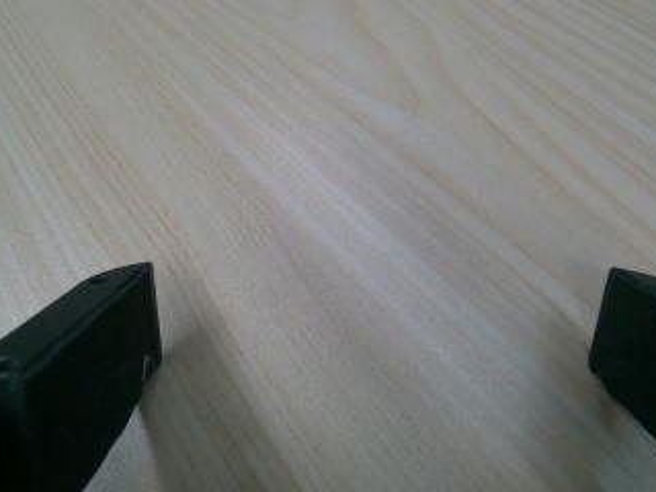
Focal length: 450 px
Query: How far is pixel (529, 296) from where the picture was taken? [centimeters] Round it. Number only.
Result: 10
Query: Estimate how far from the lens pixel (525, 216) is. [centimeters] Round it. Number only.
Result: 11
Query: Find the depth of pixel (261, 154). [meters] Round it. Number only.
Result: 0.12
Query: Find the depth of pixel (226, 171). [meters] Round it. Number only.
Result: 0.12
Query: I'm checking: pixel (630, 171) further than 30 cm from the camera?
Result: No
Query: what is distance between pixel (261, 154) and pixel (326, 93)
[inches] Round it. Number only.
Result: 1
